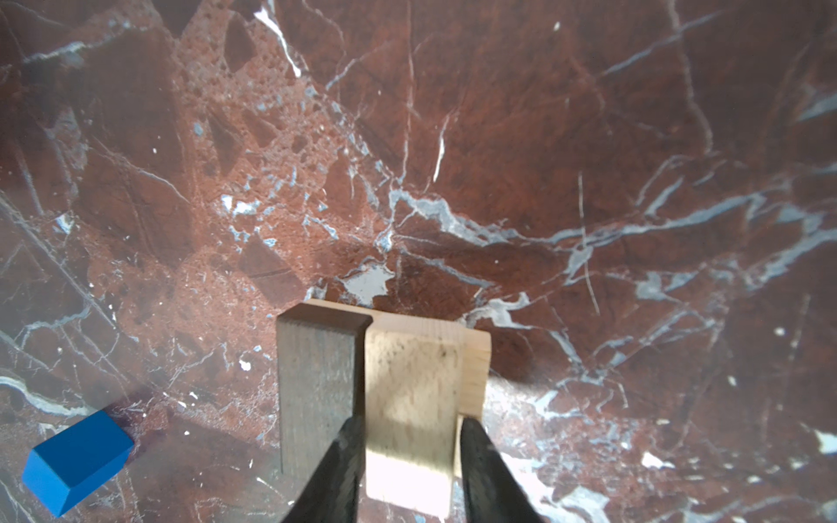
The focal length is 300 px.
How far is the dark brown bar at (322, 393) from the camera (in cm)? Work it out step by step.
Actual span ≈ 3.0 cm
Edges: (278, 389), (363, 398)
Span in pixels = √((363 - 278)² + (398 - 389)²) = 85 px
Distance from the camera = focal length × actual span / span in pixels = 300 × 3.0 / 85 = 10.6 cm
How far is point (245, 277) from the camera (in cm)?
13.4
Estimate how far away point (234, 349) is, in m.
0.144
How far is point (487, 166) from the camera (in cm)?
10.0
